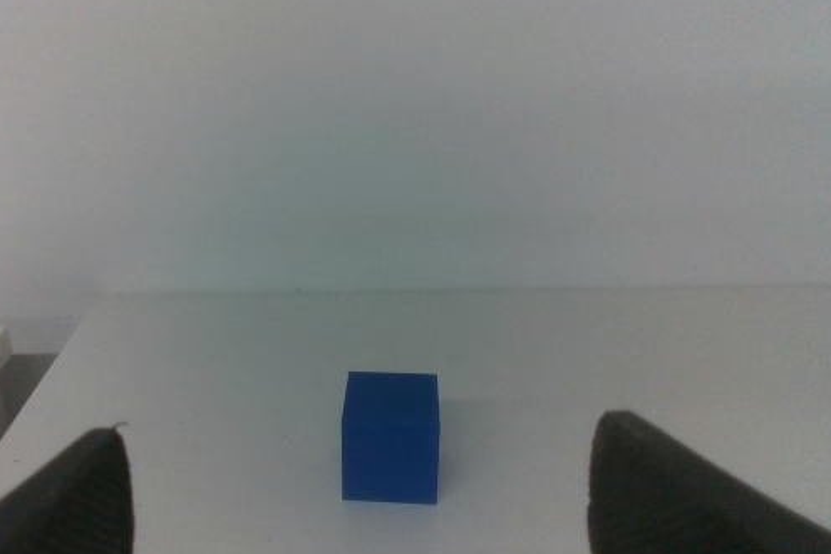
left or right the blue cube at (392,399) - right
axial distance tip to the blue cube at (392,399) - 252 millimeters
